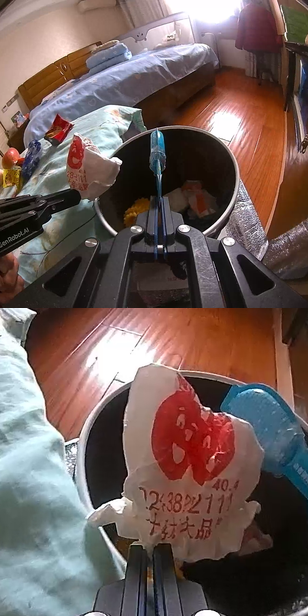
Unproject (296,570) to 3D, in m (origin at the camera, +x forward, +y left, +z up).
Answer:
(0.226, -0.108, -0.081)

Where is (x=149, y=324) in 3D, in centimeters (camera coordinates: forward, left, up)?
(120.6, 1.6, 52.7)

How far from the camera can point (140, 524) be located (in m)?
0.111

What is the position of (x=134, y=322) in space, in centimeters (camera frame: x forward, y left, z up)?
(119.3, 7.1, 53.0)

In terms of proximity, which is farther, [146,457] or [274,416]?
[274,416]

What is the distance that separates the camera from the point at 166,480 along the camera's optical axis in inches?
4.23

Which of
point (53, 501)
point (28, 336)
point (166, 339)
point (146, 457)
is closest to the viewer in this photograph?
point (146, 457)

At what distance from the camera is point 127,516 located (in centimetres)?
11.2

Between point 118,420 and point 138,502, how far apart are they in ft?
0.445

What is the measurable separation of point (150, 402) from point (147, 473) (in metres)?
0.023

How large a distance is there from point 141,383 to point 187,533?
0.054m

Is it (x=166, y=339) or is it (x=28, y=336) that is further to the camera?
(x=166, y=339)

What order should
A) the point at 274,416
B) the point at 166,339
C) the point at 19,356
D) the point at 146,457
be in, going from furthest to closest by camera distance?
the point at 166,339, the point at 19,356, the point at 274,416, the point at 146,457

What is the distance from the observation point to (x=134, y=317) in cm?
121.4

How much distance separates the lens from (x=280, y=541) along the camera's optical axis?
27.5 cm

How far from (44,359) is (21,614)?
3.135 ft

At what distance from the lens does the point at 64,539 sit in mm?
133

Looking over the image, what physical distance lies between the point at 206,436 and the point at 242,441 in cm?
1.4

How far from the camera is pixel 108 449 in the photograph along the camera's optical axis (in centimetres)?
22.7

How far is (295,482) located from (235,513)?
6.4 centimetres

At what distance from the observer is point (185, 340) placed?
119.0cm

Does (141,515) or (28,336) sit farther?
(28,336)

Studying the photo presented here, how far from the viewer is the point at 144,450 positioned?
0.353 feet
